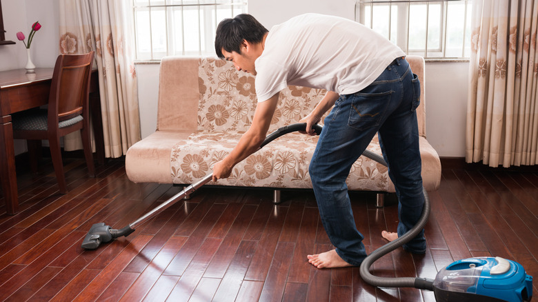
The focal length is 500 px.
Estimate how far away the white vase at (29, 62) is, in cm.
343.6
